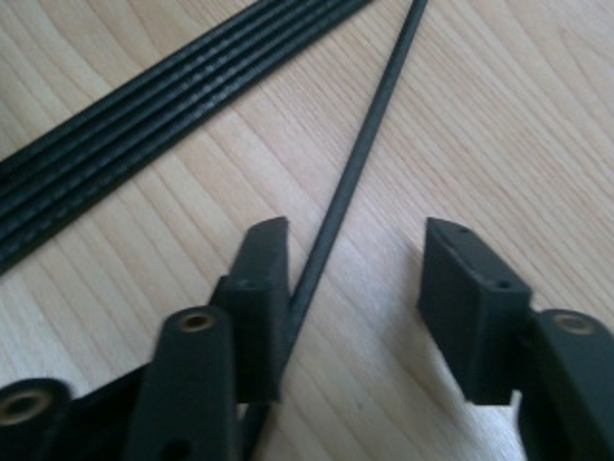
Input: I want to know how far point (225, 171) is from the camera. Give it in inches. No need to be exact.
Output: 5 inches
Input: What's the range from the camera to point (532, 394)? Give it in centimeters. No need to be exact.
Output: 7 centimeters
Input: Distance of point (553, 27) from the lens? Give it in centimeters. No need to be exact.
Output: 14 centimeters
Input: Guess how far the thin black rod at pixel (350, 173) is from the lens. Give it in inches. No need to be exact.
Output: 5 inches
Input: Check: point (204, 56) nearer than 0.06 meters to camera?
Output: nope
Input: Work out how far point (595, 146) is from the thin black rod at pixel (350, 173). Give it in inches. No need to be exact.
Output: 3 inches
